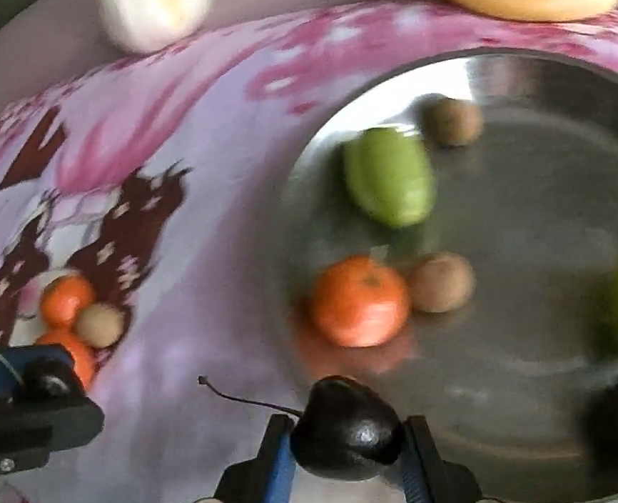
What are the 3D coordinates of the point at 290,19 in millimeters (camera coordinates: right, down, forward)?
(-19, -201, 341)

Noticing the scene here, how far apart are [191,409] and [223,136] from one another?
0.17 metres

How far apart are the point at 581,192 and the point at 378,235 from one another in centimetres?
11.0

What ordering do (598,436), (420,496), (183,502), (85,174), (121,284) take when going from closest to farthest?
(420,496), (598,436), (183,502), (121,284), (85,174)

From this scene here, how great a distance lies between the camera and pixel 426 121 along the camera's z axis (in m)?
0.23

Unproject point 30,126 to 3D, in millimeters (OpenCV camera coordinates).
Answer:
(-314, -151, 410)

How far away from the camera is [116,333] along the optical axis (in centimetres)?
23.2

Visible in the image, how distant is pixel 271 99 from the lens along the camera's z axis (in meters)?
0.28

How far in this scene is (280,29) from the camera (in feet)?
1.09

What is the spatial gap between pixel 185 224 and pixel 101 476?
15.1 cm

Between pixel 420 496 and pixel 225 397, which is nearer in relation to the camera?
pixel 420 496

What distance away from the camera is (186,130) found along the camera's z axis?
0.984 feet

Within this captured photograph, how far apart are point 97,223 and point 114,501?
0.610ft

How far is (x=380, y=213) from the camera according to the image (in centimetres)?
20.0

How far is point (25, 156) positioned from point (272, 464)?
0.43m

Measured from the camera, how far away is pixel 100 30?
0.53m

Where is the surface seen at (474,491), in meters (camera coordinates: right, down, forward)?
(0.037, 0.053, 0.082)

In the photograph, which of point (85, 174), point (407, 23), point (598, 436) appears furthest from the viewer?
point (85, 174)

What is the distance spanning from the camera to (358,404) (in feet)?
0.36

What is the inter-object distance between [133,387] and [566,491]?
0.691 feet

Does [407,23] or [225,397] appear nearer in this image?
[225,397]

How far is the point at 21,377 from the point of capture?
0.409 feet
